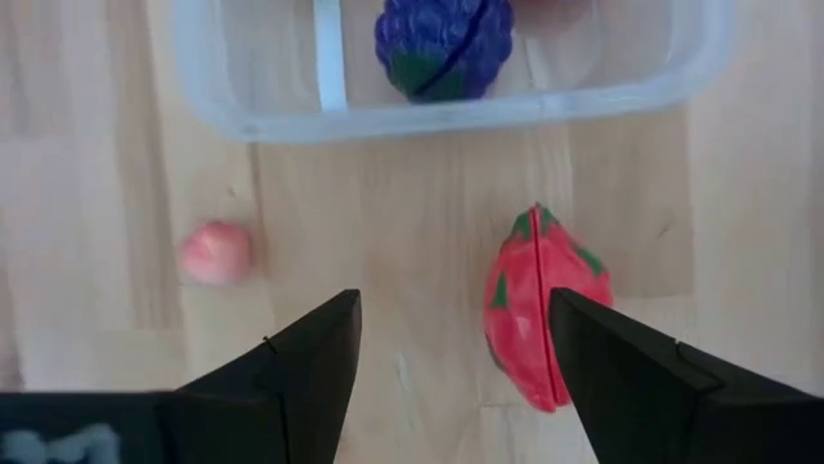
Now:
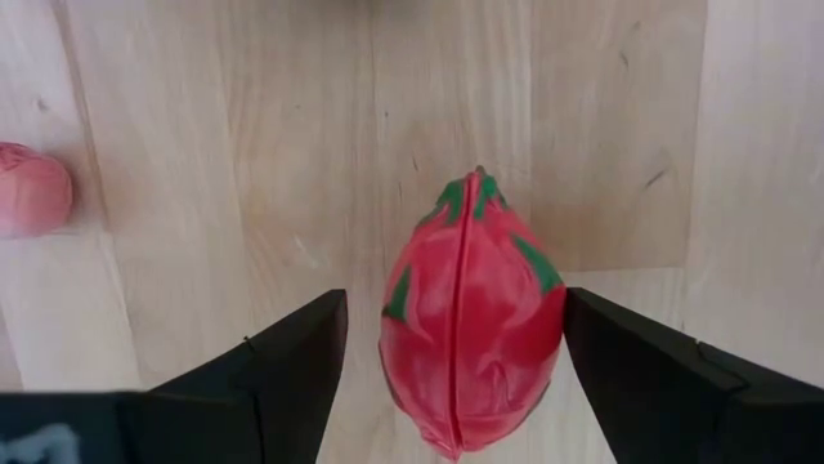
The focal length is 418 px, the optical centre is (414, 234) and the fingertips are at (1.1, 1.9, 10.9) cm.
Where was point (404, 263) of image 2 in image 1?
[499, 269]
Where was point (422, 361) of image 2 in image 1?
[521, 337]
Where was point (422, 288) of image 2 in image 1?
[515, 284]
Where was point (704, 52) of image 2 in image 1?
[688, 145]
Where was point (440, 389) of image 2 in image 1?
[538, 358]
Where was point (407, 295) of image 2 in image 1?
[506, 290]
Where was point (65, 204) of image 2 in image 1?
[246, 261]
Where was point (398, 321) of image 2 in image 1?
[501, 309]
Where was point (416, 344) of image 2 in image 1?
[516, 325]
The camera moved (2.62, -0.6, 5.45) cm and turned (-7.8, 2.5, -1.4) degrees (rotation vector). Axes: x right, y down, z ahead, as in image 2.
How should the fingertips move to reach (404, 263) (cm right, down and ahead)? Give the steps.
Same point in image 1: (499, 269)
Lens distortion: small
Corrected for the turn = (499, 269) rotated by (7.8, -2.5, 1.4) degrees = (480, 214)
Disparity in x = 480 - 404 = 76 px
Pixels from centre = 480 - 414 = 66 px
Depth = (focal length · move right - pixels from centre · move ahead) / disparity = (418 · 2.62 - 66 · 5.45) / 76 = (1095.16 - 359.7) / 76 = 735.46 / 76 = 9.7 cm
Right of the camera = (x - centre x) · depth / focal length = (404 - 414) · 9.7 / 418 = -0.2 cm
Down from the camera = (y - centre y) · depth / focal length = (263 - 234) · 9.7 / 418 = 0.7 cm
From the fingertips = (right, down, depth) - fingertips = (-0.2, 0.7, 9.7) - (1.1, 1.9, 10.9) = (-1.3, -1.2, -1.2) cm
Is that point where the fingertips would close? maybe
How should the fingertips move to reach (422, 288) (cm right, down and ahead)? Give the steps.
Same point in image 1: (515, 284)
Lens distortion: small
Corrected for the turn = (515, 284) rotated by (7.8, -2.5, 1.4) degrees = (495, 229)
Disparity in x = 495 - 422 = 73 px
Pixels from centre = 495 - 414 = 81 px
Depth = (focal length · move right - pixels from centre · move ahead) / disparity = (418 · 2.62 - 81 · 5.45) / 73 = (1095.16 - 441.45) / 73 = 653.71 / 73 = 9.0 cm
Right of the camera = (x - centre x) · depth / focal length = (422 - 414) · 9.0 / 418 = 0.2 cm
Down from the camera = (y - centre y) · depth / focal length = (288 - 234) · 9.0 / 418 = 1.2 cm
From the fingertips = (right, down, depth) - fingertips = (0.2, 1.2, 9.0) - (1.1, 1.9, 10.9) = (-0.9, -0.7, -1.9) cm
Is that point where the fingertips would close? maybe
